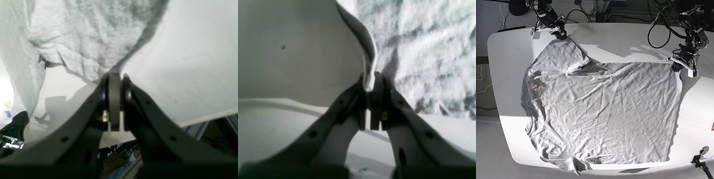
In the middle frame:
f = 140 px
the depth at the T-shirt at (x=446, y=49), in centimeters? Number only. 12.8
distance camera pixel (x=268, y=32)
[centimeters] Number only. 11.3
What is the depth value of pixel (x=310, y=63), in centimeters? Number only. 11.4
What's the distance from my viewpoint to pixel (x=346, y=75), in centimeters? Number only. 11.6
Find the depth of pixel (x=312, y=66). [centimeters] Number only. 11.4
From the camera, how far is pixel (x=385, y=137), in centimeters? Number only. 11.8
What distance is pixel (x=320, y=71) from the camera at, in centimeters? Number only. 11.5
